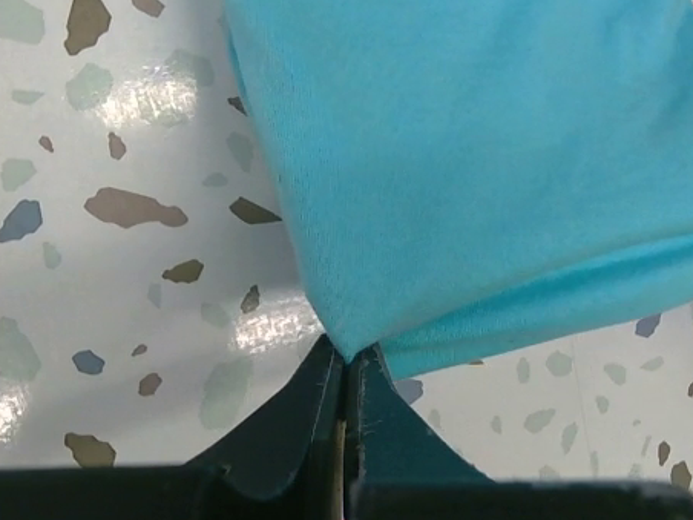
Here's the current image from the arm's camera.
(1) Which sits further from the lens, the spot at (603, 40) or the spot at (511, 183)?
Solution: spot at (603, 40)
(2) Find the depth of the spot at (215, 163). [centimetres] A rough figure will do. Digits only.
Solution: 21
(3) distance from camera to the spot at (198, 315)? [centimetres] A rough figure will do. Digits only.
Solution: 21
